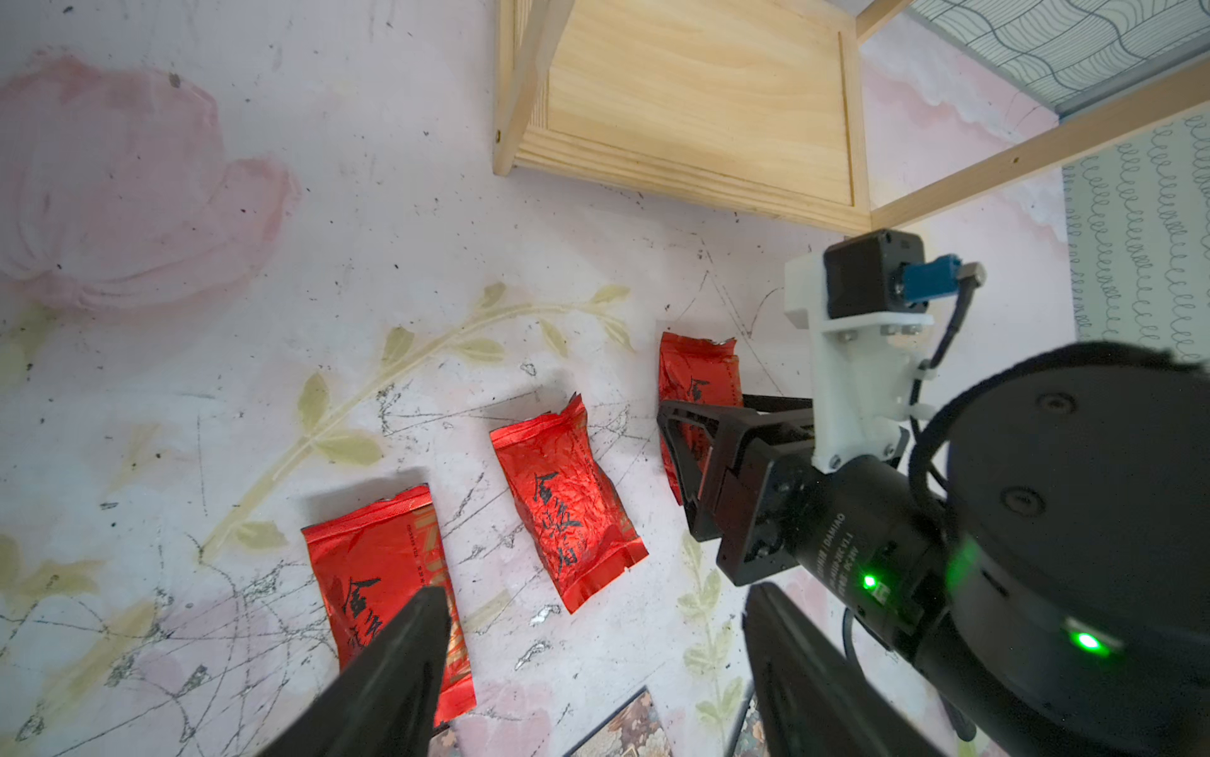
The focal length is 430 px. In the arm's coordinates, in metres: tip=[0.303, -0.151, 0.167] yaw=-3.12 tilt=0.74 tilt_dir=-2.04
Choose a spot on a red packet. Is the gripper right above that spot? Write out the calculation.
Red packet: pixel (564, 495)
Going straight down, the gripper lands at: (490, 513)
Error right in the image ~ 0.033 m
Error up in the image ~ 0.010 m
Image right, in the arm's axes = (cos(yaw), sin(yaw)) = (cos(-3.12), sin(-3.12)) = (-1.000, -0.022)
Image up, in the arm's axes = (-sin(yaw), cos(yaw)) = (0.022, -1.000)
Move = error right * image right + error up * image up = 0.033 * (-1.000, -0.022) + 0.010 * (0.022, -1.000) = (-0.033, -0.011) m
Goal = tip + move = (0.303, -0.151) + (-0.033, -0.011) = (0.270, -0.162) m
Length of the move = sqrt((-0.033)**2 + (-0.011)**2) = 0.035 m
Lined up (within 0.02 m)? 0.035 >= 0.02, so no
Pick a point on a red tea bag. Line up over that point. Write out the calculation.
Red tea bag: pixel (699, 366)
Going straight down, the gripper lands at: (490, 513)
Error right in the image ~ 0.121 m
Error up in the image ~ 0.078 m
Image right, in the arm's axes = (cos(yaw), sin(yaw)) = (cos(-3.12), sin(-3.12)) = (-1.000, -0.022)
Image up, in the arm's axes = (-sin(yaw), cos(yaw)) = (0.022, -1.000)
Move = error right * image right + error up * image up = 0.121 * (-1.000, -0.022) + 0.078 * (0.022, -1.000) = (-0.119, -0.081) m
Goal = tip + move = (0.303, -0.151) + (-0.119, -0.081) = (0.184, -0.232) m
Length of the move = sqrt((-0.119)**2 + (-0.081)**2) = 0.144 m
Lined up already (within 0.02 m)? 0.144 >= 0.02, so no
